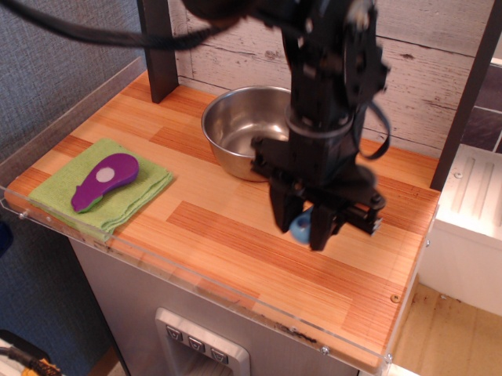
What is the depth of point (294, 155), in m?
0.30
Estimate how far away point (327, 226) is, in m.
0.32
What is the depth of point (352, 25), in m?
0.22
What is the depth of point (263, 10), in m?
0.19
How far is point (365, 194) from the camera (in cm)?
29.5
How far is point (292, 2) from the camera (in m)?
0.20
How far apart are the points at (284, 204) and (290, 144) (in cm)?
5.6
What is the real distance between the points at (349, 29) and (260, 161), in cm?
14.3
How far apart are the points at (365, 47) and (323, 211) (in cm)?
11.2
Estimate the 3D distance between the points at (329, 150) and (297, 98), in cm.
3.7
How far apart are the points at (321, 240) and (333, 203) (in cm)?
3.5
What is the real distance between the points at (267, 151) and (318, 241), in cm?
7.3
